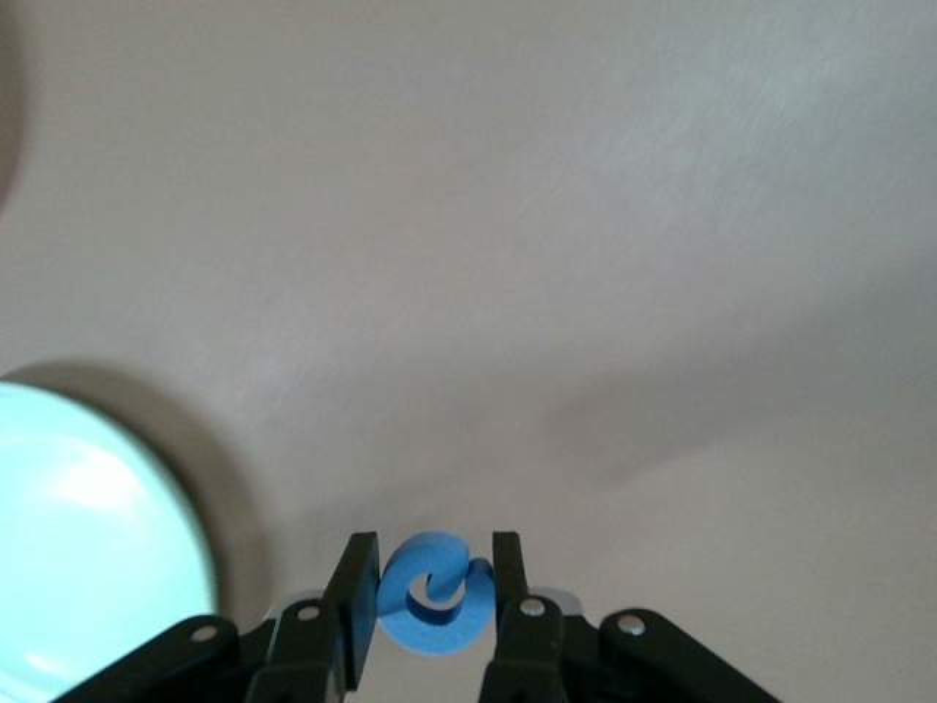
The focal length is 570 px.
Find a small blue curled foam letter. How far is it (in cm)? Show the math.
Position in the image: (441, 630)
Edge pixels: (417, 652), (456, 537)
Size in pixels = sqrt((456 - 417)^2 + (652 - 537)^2) = 121 px
Real size ≈ 3.1 cm
Distance from the camera = focal length * real size / size in pixels = 570 * 3.1 / 121 = 14.6 cm
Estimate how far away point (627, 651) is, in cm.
10.1
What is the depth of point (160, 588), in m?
0.273
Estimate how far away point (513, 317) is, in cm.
24.2
